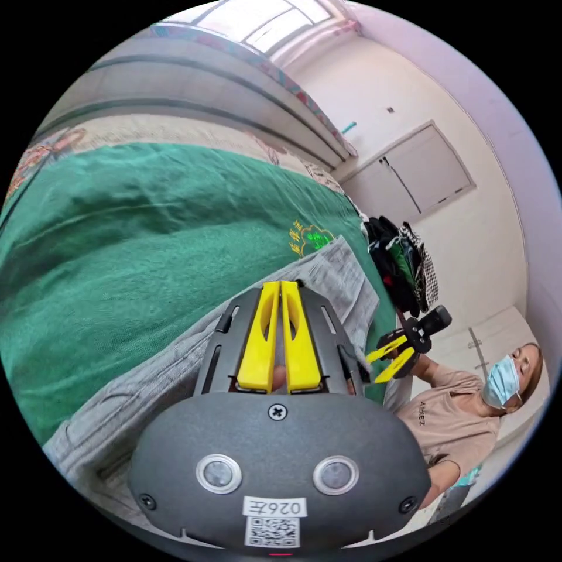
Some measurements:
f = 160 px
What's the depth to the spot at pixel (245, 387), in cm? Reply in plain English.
Looking through the camera, the spot at pixel (245, 387) is about 6.2 centimetres away.
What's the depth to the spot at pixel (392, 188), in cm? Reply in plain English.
Looking through the camera, the spot at pixel (392, 188) is about 212.7 centimetres away.
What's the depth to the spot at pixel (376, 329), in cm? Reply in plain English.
Looking through the camera, the spot at pixel (376, 329) is about 55.9 centimetres away.
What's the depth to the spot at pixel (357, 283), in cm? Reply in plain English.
Looking through the camera, the spot at pixel (357, 283) is about 46.6 centimetres away.
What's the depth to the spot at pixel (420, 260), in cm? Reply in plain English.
Looking through the camera, the spot at pixel (420, 260) is about 74.4 centimetres away.
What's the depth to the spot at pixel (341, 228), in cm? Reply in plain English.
Looking through the camera, the spot at pixel (341, 228) is about 71.2 centimetres away.
